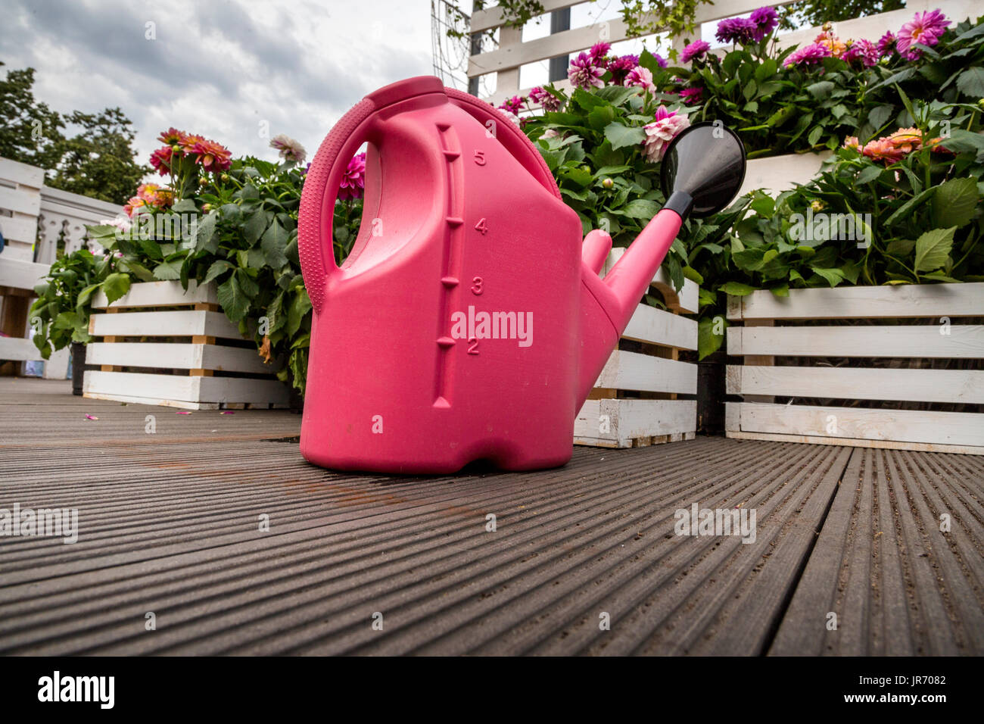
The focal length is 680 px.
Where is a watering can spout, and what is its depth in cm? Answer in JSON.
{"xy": [628, 281], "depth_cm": 64.6}
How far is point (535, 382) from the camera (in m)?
0.550
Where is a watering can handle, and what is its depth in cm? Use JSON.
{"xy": [354, 139], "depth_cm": 53.4}
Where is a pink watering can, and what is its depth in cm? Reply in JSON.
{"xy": [468, 285], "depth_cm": 52.2}
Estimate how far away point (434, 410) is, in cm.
51.0
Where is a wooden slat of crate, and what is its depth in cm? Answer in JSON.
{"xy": [183, 390], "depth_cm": 104.1}
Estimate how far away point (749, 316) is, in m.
0.958
